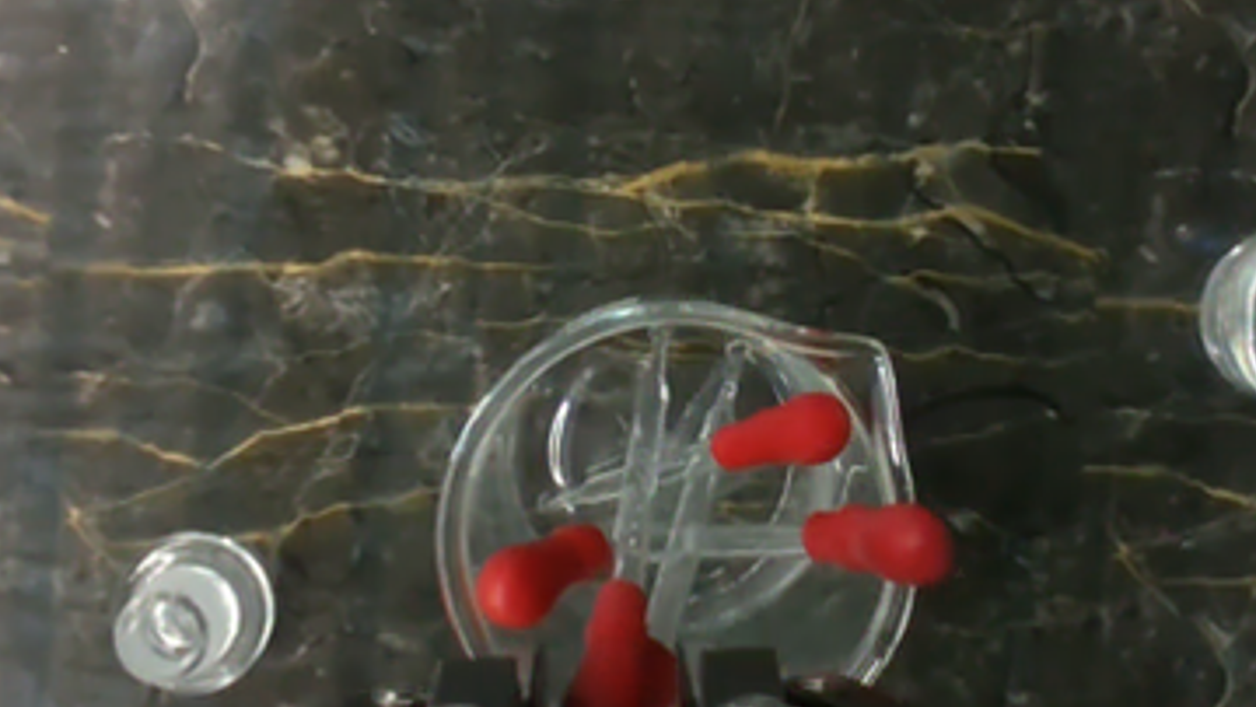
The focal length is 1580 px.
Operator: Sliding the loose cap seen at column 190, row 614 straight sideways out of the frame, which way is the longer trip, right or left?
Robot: right
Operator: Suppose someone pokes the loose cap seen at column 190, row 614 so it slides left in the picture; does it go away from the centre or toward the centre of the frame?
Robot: away from the centre
